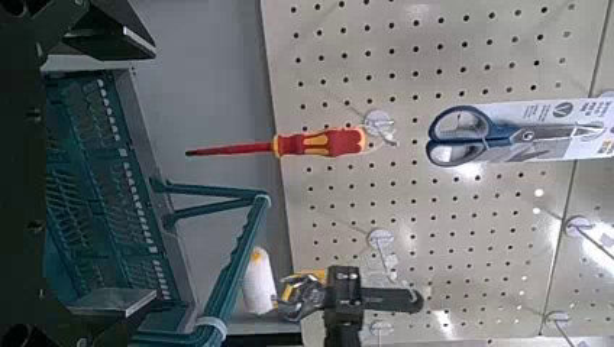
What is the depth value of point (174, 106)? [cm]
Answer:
The depth of point (174, 106) is 45.6 centimeters.
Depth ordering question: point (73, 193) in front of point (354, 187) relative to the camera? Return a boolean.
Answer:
true
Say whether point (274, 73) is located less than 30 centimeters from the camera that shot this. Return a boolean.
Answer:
false
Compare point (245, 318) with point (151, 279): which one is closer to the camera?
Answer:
Comparing point (245, 318) and point (151, 279), the smaller distance from the camera belongs to point (151, 279).
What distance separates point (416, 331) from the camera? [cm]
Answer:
Measured from the camera, point (416, 331) is 52.8 centimeters away.
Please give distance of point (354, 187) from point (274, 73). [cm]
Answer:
A straight line from point (354, 187) to point (274, 73) would be 18.8 centimeters long.
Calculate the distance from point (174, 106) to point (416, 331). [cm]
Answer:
The real-world distance between point (174, 106) and point (416, 331) is approximately 53.1 centimeters.
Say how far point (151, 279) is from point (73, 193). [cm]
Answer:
A straight line from point (151, 279) to point (73, 193) would be 13.1 centimeters long.
